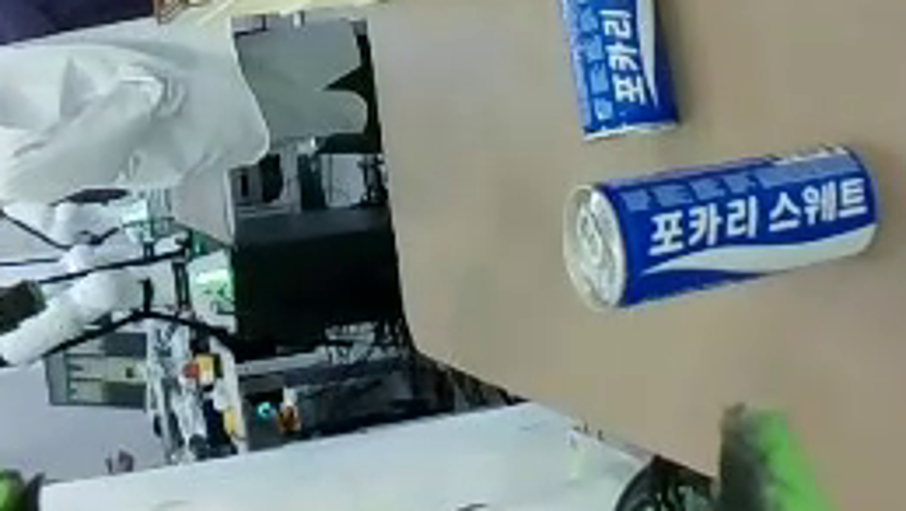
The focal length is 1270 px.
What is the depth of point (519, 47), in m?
0.87
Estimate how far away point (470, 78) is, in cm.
96.8
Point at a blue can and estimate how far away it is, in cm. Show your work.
Location: (680, 232)
Endpoints: (708, 165), (732, 282)
Size in the image = sqrt((732 - 708)^2 + (282 - 165)^2) = 119 px
Real size: about 4.9 cm
Distance = focal length * real size / size in the image = 1270 * 4.9 / 119 = 52.3 cm
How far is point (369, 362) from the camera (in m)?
3.64
